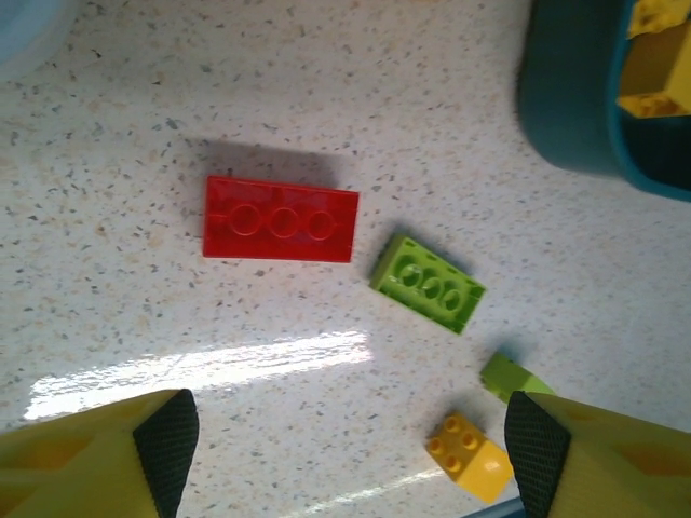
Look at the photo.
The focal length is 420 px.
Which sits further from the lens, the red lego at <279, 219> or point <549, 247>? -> point <549, 247>
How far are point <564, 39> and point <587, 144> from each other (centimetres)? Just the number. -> 5.1
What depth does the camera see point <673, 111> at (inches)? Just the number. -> 9.7
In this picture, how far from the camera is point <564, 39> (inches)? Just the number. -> 7.6
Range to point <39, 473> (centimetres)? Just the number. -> 5.8
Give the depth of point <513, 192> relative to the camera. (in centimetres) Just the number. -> 24.6
